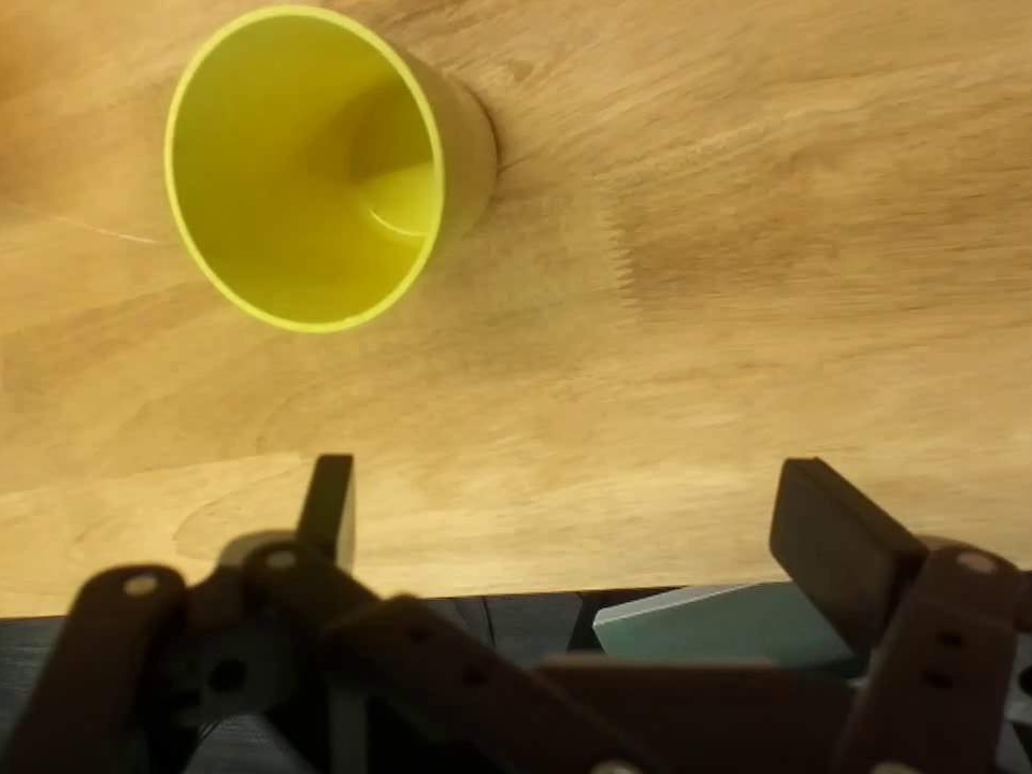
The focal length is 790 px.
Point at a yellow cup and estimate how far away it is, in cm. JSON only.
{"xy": [331, 146], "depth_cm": 26.8}
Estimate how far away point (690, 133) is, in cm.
23.4
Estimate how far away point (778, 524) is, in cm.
15.9
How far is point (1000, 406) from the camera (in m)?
0.227
